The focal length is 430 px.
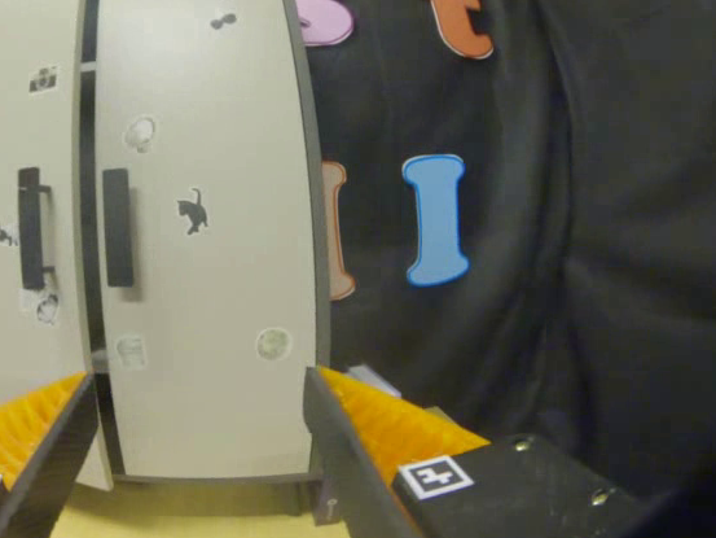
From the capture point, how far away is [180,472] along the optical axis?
1.454 feet

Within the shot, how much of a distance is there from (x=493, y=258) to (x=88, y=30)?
3.142 feet

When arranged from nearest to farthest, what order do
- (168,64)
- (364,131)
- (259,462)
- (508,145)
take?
1. (168,64)
2. (259,462)
3. (364,131)
4. (508,145)

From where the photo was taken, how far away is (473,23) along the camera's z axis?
34.64 inches

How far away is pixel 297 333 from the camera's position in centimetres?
46.9

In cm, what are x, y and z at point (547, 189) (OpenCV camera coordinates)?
(50.5, -19.5, 98.6)

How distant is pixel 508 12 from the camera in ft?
2.93

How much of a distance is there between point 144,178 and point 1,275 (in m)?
0.21

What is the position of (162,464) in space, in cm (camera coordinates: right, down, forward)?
(-21.3, 29.3, 43.5)

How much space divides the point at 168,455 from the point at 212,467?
0.06 metres

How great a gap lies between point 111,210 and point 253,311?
198mm

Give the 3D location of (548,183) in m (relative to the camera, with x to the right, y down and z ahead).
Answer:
(0.511, -0.212, 0.984)

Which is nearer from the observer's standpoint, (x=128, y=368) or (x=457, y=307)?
(x=128, y=368)

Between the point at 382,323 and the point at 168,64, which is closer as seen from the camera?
the point at 168,64

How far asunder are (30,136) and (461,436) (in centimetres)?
48.0

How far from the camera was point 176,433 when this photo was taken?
436 millimetres

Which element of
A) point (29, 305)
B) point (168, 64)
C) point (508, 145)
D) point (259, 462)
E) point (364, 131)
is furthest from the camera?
point (508, 145)

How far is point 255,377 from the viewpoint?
0.46m

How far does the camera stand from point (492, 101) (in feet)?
3.02

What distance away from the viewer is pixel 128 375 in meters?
0.41

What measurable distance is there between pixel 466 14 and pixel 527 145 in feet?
1.30

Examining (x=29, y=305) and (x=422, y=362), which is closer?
(x=29, y=305)

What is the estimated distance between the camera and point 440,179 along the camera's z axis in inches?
35.57
